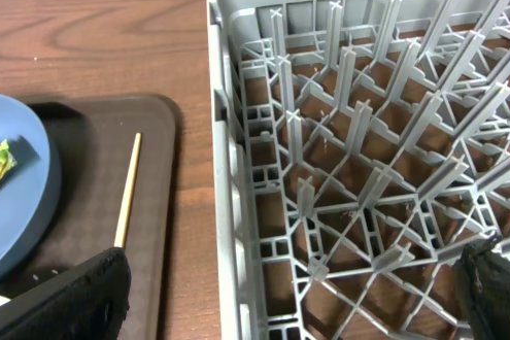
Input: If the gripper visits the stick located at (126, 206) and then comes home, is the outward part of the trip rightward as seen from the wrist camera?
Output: no
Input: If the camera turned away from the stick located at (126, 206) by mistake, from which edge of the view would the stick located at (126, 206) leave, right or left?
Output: left
